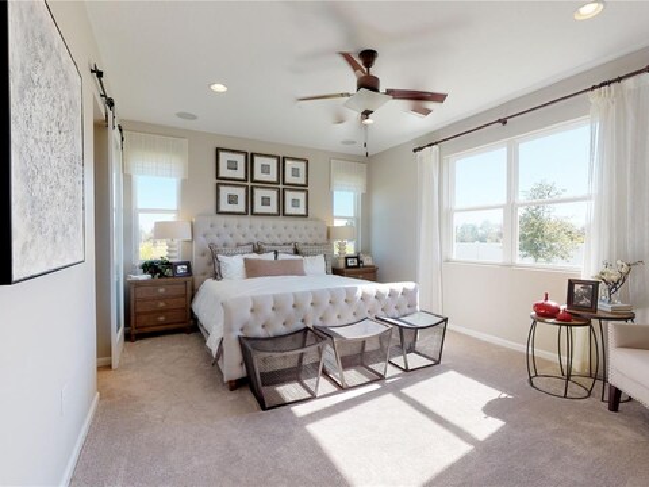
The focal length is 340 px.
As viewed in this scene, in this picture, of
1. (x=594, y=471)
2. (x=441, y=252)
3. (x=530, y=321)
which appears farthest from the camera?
(x=441, y=252)

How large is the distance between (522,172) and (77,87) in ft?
12.8

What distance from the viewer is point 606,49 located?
2670mm

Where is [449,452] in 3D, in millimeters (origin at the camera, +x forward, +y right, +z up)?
(1892, 706, -1176)

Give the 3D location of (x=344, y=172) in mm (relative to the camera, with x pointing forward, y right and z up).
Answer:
(5754, 339, 1204)

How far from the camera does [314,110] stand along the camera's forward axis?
3.93 meters

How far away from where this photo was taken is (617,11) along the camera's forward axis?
2229 millimetres

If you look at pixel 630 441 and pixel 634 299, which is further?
pixel 634 299

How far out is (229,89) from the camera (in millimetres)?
3465

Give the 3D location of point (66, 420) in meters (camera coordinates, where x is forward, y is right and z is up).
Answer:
(1.74, -1.29, -0.88)

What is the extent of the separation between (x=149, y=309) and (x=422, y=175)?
3901mm

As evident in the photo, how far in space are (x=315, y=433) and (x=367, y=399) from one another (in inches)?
21.9

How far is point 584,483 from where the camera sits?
164cm

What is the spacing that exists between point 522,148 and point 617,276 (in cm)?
168

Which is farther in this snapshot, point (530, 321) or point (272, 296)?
point (530, 321)

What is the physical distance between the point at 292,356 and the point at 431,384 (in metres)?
1.15

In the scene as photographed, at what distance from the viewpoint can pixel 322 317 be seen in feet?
9.80

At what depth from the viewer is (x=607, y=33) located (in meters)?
2.46

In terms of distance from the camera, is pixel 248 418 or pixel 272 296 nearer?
pixel 248 418

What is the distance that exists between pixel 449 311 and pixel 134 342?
383 cm

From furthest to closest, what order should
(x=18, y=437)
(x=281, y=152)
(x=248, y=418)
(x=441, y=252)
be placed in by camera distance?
(x=281, y=152)
(x=441, y=252)
(x=248, y=418)
(x=18, y=437)

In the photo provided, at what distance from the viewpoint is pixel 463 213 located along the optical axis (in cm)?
433

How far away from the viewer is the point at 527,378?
284 cm
